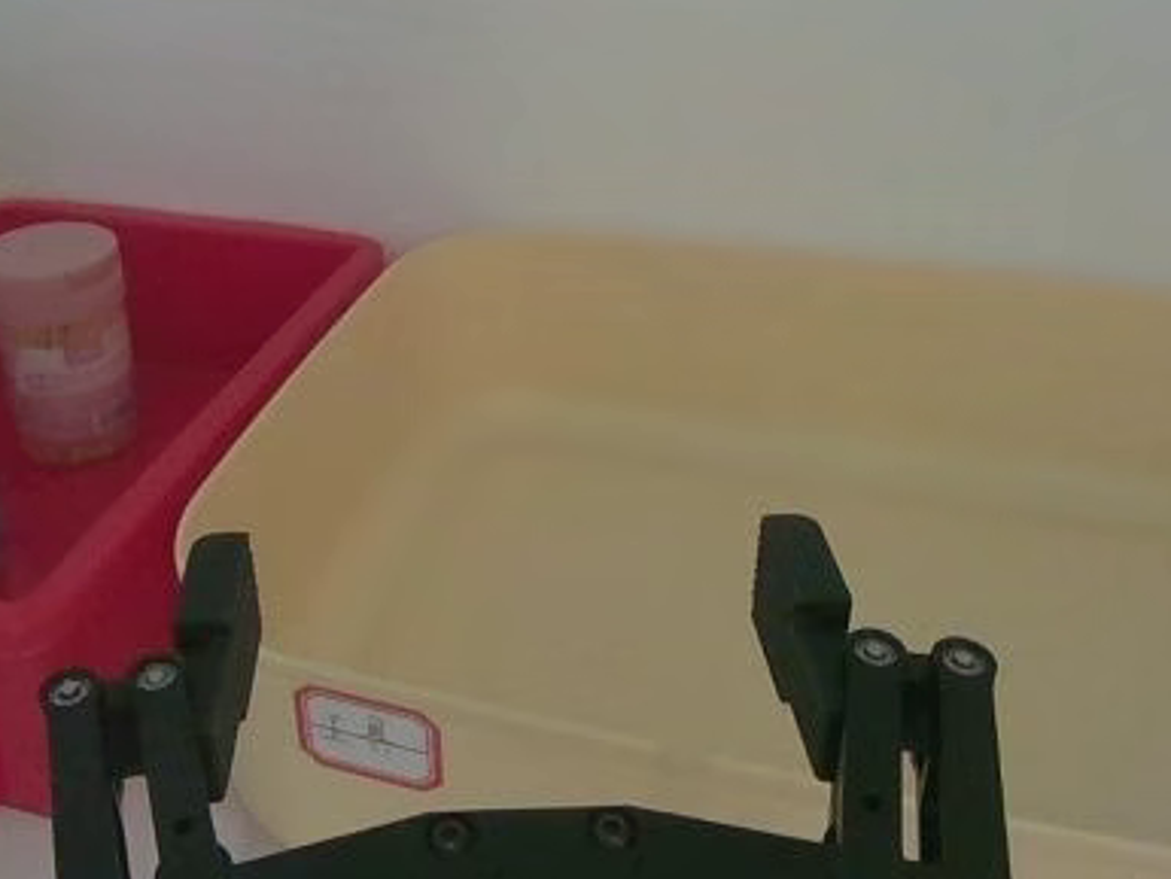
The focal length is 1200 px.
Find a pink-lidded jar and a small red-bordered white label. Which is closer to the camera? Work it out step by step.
Pink-lidded jar: pixel (50, 278), depth ≈ 40.8 cm
Small red-bordered white label: pixel (375, 740), depth ≈ 24.5 cm
Compare the depths: 24.5 < 40.8
Closer: small red-bordered white label
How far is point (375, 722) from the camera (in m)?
0.242
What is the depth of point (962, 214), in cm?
41.6
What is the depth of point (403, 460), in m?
0.432
